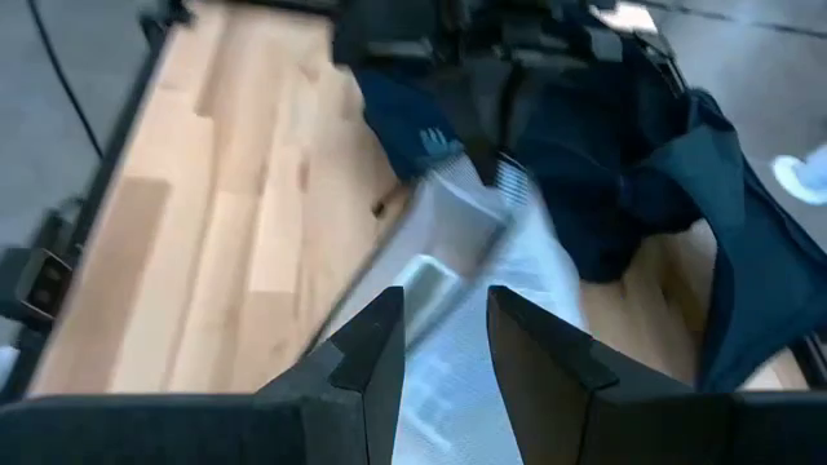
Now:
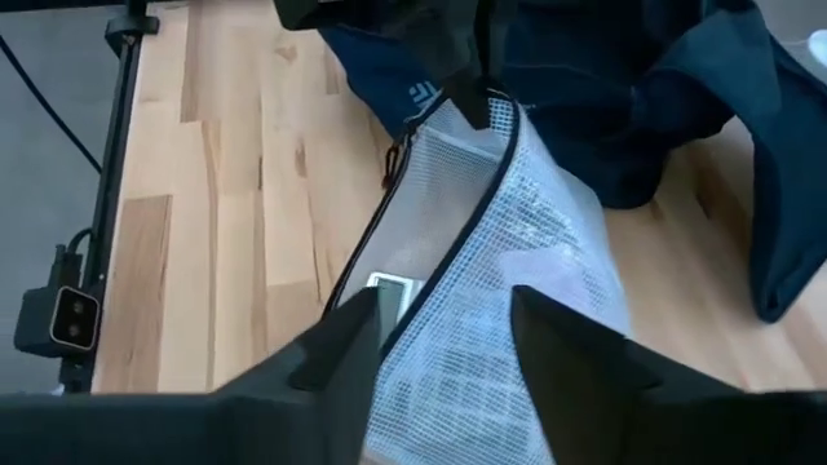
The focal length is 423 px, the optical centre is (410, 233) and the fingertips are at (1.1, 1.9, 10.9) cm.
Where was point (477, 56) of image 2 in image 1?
[497, 123]
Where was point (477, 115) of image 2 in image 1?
[485, 174]
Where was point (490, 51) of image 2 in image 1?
[510, 122]
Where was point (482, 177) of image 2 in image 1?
[479, 229]
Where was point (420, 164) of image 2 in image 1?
[427, 207]
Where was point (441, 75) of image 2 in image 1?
[466, 133]
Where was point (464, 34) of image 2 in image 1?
[489, 100]
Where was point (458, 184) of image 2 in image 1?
[455, 230]
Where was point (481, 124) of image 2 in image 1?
[487, 182]
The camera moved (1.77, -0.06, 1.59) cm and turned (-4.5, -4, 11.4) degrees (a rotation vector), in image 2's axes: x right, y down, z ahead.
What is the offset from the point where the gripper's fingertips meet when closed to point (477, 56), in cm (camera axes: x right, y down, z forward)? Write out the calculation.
Match in image 1: (497, 123)
Lens distortion: small
Corrected for the turn = (497, 123) rotated by (4.5, 4, -11.4) degrees = (503, 66)
Parallax in x = 503 - 477 = 26 px
Pixels from centre = 503 - 410 = 93 px
Depth = (focal length * move right - pixels from centre * move ahead) / parallax = (423 * 1.77 - 93 * 1.59) / 26 = (748.71 - 147.87) / 26 = 600.84 / 26 = 23.1 cm
Right of the camera = (x - centre x) * depth / focal length = (477 - 410) * 23.1 / 423 = 3.7 cm
Down from the camera = (y - centre y) * depth / focal length = (56 - 233) * 23.1 / 423 = -9.7 cm
Offset = (right, down, depth) - fingertips = (3.7, -9.7, 23.1) - (1.1, 1.9, 10.9) = (2.6, -11.6, 12.2) cm
Between the fingers? no
